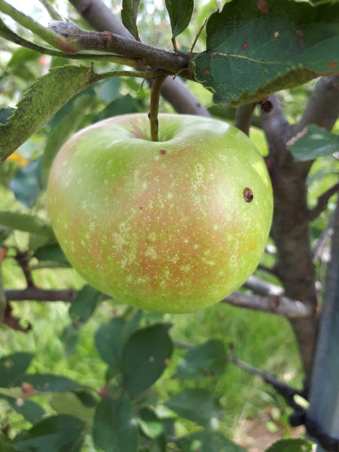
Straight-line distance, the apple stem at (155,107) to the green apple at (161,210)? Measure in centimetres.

Close to 4.3 centimetres.

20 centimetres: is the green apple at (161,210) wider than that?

No.

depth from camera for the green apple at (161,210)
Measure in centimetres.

The depth is 23.7 centimetres.

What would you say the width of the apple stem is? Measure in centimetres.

It's about 0.3 centimetres across.

